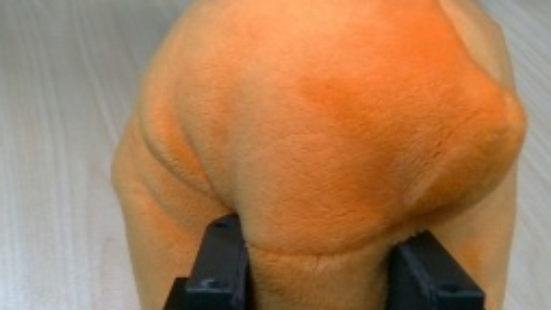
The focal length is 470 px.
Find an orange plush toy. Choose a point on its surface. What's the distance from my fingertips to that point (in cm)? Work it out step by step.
Where the fingertips would meet: pixel (303, 253), depth ≈ 11.2 cm
Orange plush toy: pixel (328, 120), depth ≈ 7.8 cm
Forward = object depth - fingertip depth = 7.8 - 11.2 = -3.4 cm
Right of the fingertips ≈ 0.1 cm
Down from the fingertips ≈ -2.4 cm
Total distance = √(forward² + right² + down²) = √((-3.4)² + 0.1² + (-2.4)²) = 4.2 cm
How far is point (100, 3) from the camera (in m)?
0.29
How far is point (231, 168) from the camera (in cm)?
8.8
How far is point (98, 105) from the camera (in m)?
0.24
